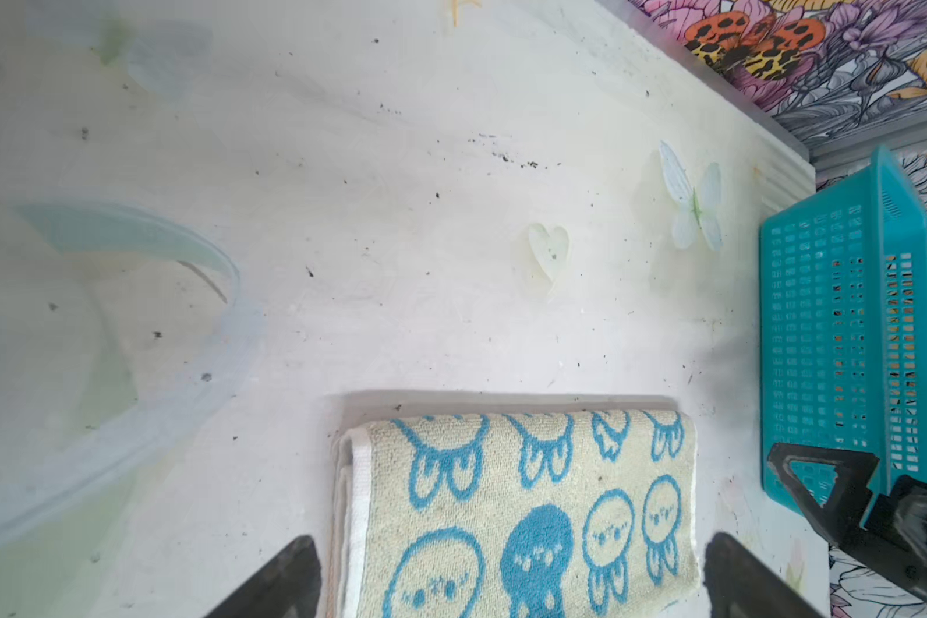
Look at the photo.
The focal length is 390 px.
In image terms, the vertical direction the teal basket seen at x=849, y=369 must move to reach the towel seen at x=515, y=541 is down.
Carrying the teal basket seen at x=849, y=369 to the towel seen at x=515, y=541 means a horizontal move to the left in the frame.
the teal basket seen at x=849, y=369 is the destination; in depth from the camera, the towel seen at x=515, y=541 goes farther
